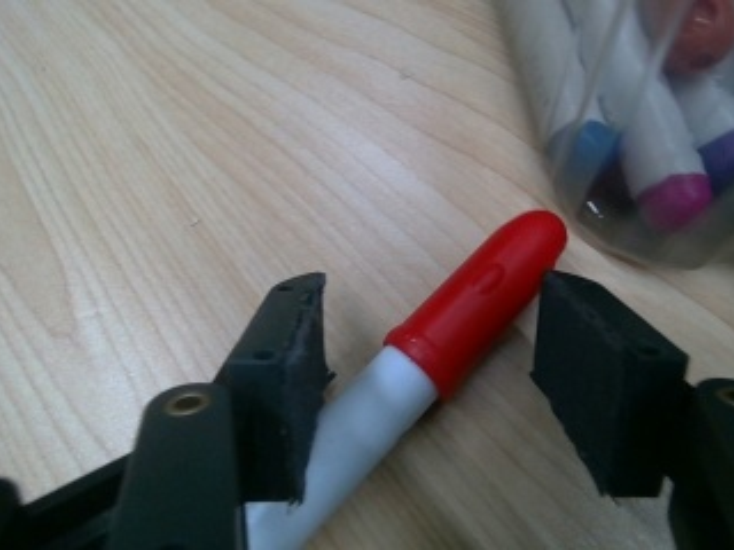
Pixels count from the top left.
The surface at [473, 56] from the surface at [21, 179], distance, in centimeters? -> That's roughly 13.4 centimeters.
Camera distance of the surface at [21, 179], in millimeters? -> Roughly 139 millimeters.
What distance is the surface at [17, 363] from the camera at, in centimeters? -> 11.6 centimeters.
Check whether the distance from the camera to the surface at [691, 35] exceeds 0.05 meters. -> Yes
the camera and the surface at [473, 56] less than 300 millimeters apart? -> Yes
